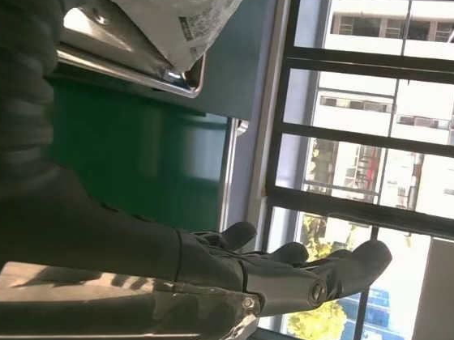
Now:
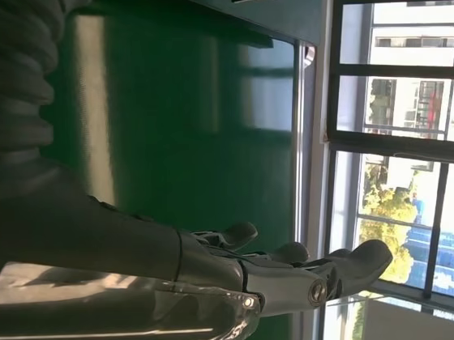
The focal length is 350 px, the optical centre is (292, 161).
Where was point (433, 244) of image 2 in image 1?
[361, 306]
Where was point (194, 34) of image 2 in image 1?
[115, 113]
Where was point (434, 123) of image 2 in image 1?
[372, 182]
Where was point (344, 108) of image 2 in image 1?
[285, 162]
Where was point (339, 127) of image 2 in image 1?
[278, 182]
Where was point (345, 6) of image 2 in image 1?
[292, 70]
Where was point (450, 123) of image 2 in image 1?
[385, 184]
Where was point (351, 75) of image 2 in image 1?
[293, 134]
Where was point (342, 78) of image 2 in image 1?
[284, 135]
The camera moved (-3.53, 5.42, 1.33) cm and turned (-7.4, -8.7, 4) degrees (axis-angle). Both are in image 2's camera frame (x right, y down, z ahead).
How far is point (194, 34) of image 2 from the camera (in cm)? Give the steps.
Same point in image 1: (115, 113)
Lens distortion: small
With the camera's turn undone = (115, 113) rotated by (7.4, 8.7, -4) degrees = (170, 81)
Disparity in y = 81 - 34 = 47 px
Pixels from centre = 81 - 161 = -80 px
Depth = (focal length * move down - pixels from centre * move ahead) / disparity = (350 * 5.42 - (-80) * 1.33) / 47 = (1897 - (-106.4)) / 47 = 2003.4 / 47 = 42.6 cm
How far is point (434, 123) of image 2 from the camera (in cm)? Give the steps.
Same point in image 1: (372, 182)
Lens distortion: small
With the camera's turn undone = (372, 182) rotated by (7.4, 8.7, -4) degrees = (430, 129)
Disparity in y = 129 - 123 = 6 px, too small to triangulate
Depth ≈ 237.4 cm
